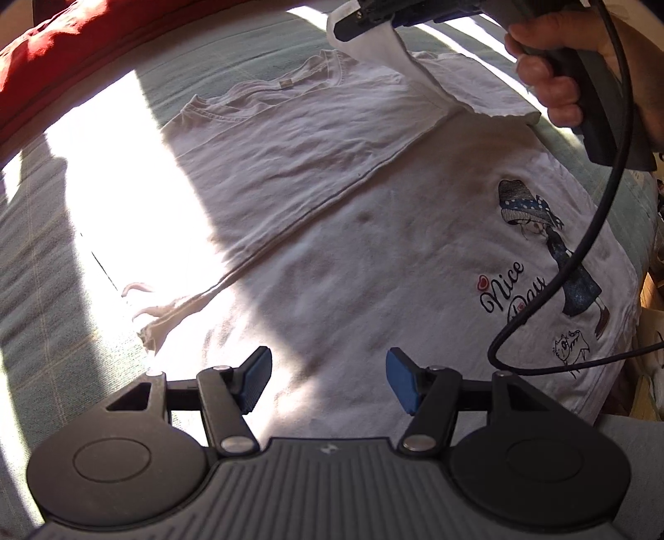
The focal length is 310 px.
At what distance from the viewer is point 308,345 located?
0.20 m

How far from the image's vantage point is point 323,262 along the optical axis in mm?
219

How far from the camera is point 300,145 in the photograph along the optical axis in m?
0.26

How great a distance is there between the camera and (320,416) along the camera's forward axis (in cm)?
18.2

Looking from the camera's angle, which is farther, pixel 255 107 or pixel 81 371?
pixel 255 107

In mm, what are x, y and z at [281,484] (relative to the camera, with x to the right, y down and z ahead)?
(-9, 38, 48)

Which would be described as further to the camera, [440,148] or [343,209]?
[440,148]

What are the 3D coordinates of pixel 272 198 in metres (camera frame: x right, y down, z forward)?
(-0.045, -0.064, 0.235)

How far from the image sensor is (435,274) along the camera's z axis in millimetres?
220

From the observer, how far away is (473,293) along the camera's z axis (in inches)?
8.56

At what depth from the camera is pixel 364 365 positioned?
0.640 feet

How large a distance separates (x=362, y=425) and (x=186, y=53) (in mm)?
512

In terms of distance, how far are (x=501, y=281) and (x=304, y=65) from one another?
32.0 centimetres

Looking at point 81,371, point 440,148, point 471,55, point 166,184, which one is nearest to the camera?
point 81,371

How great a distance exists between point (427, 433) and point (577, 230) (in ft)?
1.06

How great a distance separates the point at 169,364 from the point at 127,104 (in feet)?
1.12

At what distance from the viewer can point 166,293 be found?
0.657ft

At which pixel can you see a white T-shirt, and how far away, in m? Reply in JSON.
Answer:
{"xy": [373, 249], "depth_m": 0.224}
